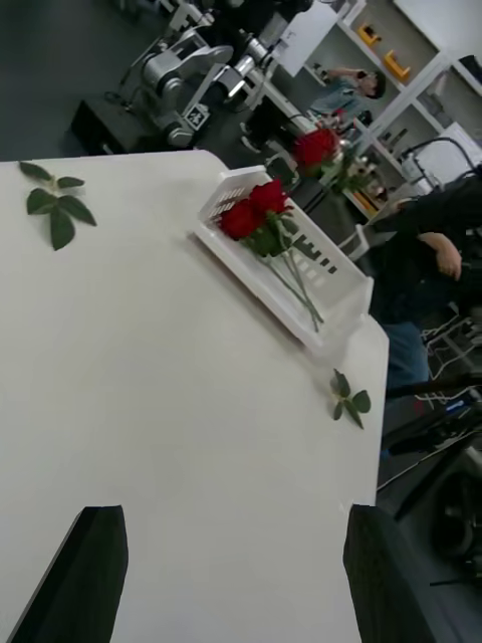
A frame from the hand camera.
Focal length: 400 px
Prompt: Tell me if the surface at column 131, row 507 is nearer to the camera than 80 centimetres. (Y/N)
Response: Y.

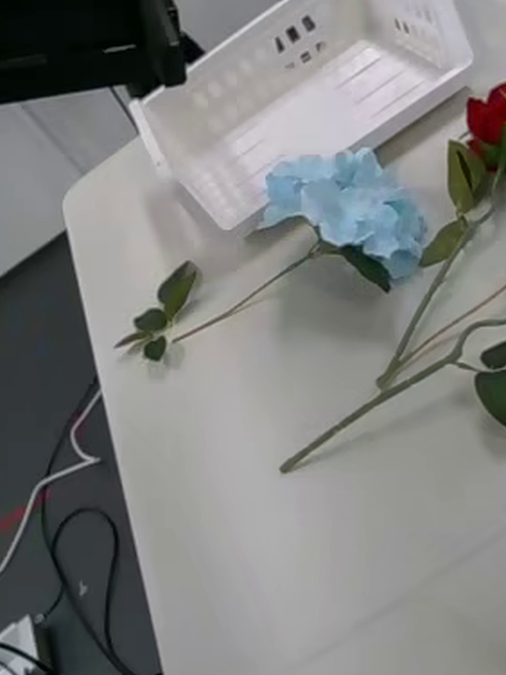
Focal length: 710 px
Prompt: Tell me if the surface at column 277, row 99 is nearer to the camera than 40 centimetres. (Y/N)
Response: N.

